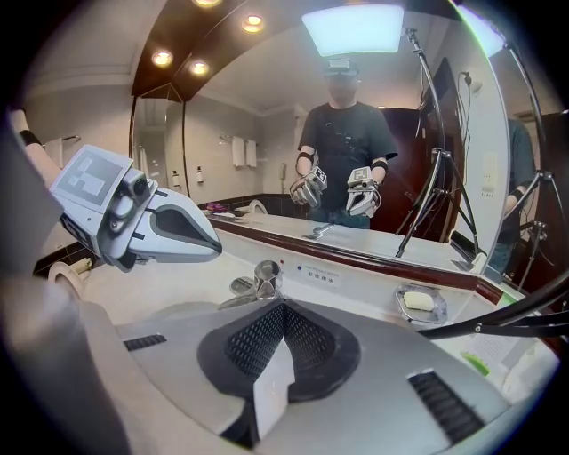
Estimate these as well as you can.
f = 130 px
Is the surface at x=243, y=157 less than 300 cm out from the lens?

Yes.

How far into the scene is the surface at x=232, y=183, counting from the camera (centimeters)? Just the number.

161.8

Find the depth of the surface at x=310, y=291. In centimeters, please. Just the number.

32.5

Who's farther from the camera here, the surface at x=228, y=260 or the surface at x=284, y=262?

surface at x=228, y=260

